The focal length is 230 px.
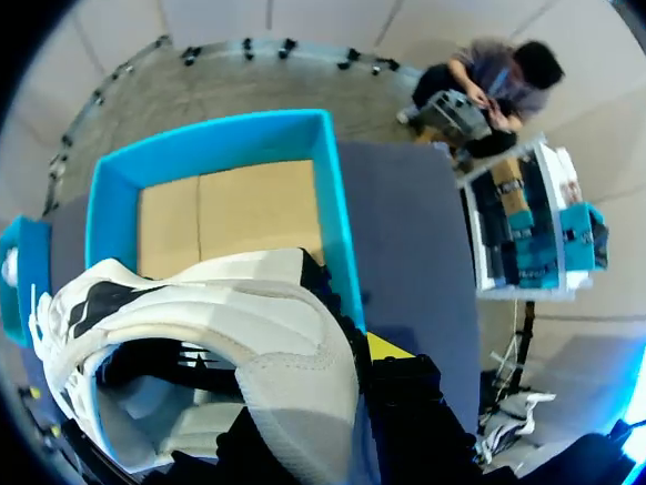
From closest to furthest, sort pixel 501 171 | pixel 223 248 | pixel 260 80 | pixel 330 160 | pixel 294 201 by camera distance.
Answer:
pixel 330 160 < pixel 223 248 < pixel 294 201 < pixel 501 171 < pixel 260 80

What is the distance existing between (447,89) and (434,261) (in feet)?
3.76

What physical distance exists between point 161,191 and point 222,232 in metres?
0.16

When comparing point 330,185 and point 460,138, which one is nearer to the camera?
point 330,185

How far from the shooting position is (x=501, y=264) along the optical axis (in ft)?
3.50

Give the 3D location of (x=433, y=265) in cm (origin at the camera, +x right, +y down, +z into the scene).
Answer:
(21.6, 4.5, 42.2)

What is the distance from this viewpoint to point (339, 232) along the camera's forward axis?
0.28 meters

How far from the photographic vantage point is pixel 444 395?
14.96 inches

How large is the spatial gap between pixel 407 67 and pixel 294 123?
6.540 feet

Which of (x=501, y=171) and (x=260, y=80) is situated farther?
(x=260, y=80)

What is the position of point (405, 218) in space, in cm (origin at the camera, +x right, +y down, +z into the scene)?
(15.8, -4.8, 42.7)

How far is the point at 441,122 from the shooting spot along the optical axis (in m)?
1.49

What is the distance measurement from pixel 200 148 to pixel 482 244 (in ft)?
4.76

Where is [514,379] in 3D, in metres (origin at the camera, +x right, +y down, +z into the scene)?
(1.543, 1.134, 1.183)

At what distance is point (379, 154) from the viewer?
0.44 m

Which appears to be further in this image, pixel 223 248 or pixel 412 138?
pixel 412 138

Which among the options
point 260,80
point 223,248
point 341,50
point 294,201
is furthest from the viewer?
point 341,50

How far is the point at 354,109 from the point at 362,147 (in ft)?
3.83

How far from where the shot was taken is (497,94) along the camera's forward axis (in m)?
0.74

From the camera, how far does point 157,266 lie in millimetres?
340

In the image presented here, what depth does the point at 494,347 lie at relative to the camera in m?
1.25

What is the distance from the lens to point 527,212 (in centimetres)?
82.3

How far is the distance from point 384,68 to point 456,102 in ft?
2.31
